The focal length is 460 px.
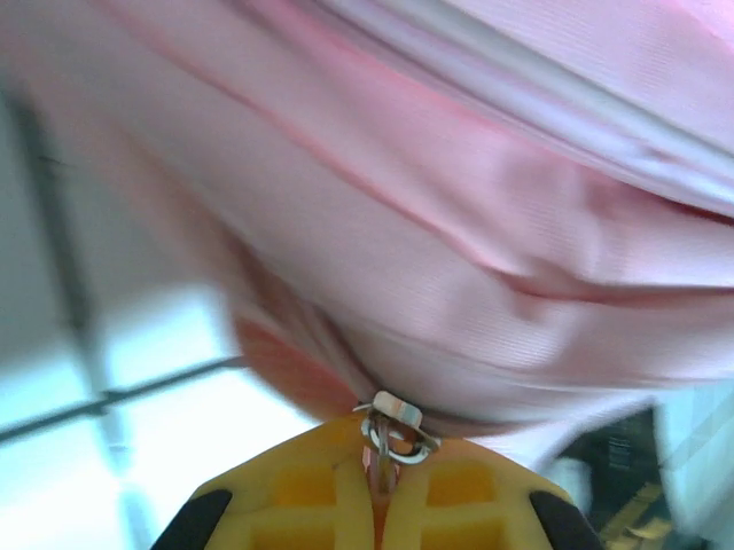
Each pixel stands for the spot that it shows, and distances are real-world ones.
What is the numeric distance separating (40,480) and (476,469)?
10.2cm

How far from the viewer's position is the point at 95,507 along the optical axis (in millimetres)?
114

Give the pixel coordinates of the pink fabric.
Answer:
[481, 229]

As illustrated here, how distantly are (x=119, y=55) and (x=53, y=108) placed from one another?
18mm

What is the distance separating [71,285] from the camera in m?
0.103

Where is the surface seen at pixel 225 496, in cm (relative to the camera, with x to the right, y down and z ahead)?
(-1.9, 3.1, 6.3)

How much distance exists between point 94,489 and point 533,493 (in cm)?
10.7

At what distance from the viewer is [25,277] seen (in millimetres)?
98

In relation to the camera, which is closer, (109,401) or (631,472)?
(109,401)

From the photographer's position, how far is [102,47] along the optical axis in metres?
0.096

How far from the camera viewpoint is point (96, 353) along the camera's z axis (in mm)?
108

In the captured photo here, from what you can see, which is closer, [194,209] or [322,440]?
[322,440]

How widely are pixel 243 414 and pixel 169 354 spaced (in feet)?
0.096

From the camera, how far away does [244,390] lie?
0.132m

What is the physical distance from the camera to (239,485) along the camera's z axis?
6.5 centimetres

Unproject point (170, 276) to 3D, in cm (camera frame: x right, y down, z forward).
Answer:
(-4.9, 0.0, 11.5)

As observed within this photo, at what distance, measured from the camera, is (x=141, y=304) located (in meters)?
0.112

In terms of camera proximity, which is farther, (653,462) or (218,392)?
(653,462)
